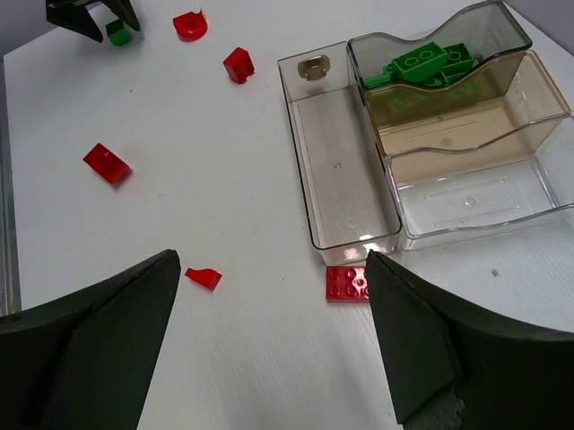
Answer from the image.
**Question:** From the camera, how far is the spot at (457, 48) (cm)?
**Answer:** 39.7cm.

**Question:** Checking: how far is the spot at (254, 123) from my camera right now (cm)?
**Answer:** 44.8cm.

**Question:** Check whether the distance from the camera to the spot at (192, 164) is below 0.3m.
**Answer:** No.

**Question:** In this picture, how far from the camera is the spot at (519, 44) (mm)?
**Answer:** 337mm.

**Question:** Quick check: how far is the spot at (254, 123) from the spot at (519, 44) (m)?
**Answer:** 0.294m.

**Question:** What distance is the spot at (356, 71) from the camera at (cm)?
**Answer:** 36.0cm.

